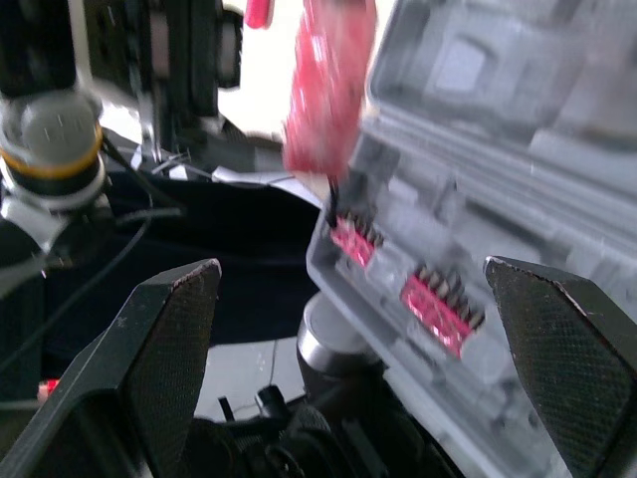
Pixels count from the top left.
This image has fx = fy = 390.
Which of these is closer to the viewer: the surface at (533, 224) or the surface at (99, 221)?
Answer: the surface at (533, 224)
Estimate the distance from the camera to the surface at (573, 19).
Answer: 162 mm
Estimate the camera's range to the surface at (108, 57).
Answer: 143 mm
How much distance separates the camera from the surface at (210, 303)?
Answer: 93 mm
camera to the surface at (95, 84) distance pls
Answer: 145 mm
how far away is the surface at (515, 71) from the camera in this shot
Answer: 184 mm
What distance separates the surface at (210, 303) from the surface at (108, 57)?
Answer: 109 mm
In the actual world, the surface at (533, 224) is how far from the surface at (99, 221)?
Answer: 309 mm
